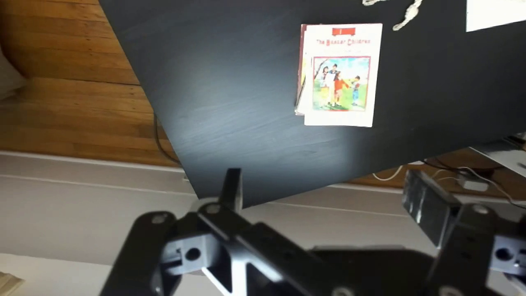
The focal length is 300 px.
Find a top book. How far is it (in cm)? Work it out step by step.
Location: (338, 46)
Edges: (334, 125), (341, 24)
Size in pixels = sqrt((341 - 334)**2 + (125 - 24)**2) = 101 px
Actual size ~ 19.6 cm
Depth = focal length * actual size / size in pixels = 300 * 19.6 / 101 = 58.2 cm
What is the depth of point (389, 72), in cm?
61.5
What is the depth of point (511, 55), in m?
0.588
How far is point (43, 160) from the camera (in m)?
1.253
